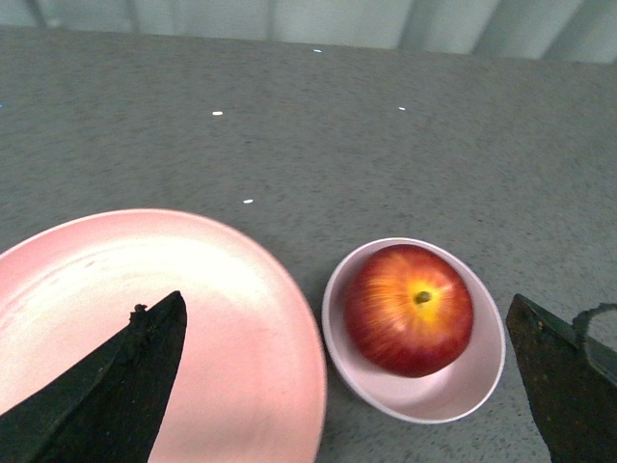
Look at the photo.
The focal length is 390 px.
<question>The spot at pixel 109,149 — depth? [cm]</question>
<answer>About 32.6cm</answer>
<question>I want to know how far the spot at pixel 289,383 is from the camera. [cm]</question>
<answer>About 23.8cm</answer>
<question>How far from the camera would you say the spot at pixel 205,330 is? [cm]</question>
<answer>About 25.3cm</answer>
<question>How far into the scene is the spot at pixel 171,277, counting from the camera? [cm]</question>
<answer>About 26.7cm</answer>
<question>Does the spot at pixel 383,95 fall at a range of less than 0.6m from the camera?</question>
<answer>Yep</answer>
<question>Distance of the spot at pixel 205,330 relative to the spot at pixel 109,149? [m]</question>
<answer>About 0.184m</answer>
